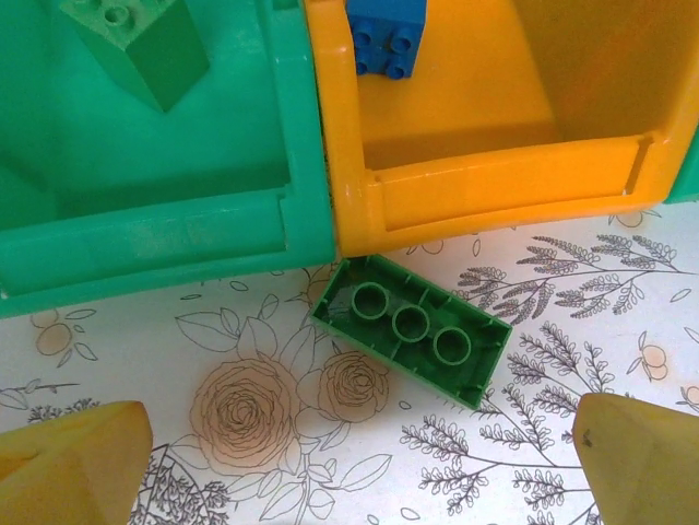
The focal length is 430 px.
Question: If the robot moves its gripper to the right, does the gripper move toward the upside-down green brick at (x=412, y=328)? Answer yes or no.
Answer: Yes

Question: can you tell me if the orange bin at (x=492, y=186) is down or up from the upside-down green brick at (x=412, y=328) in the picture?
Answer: Up

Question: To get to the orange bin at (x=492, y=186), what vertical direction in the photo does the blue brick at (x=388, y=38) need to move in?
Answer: Down

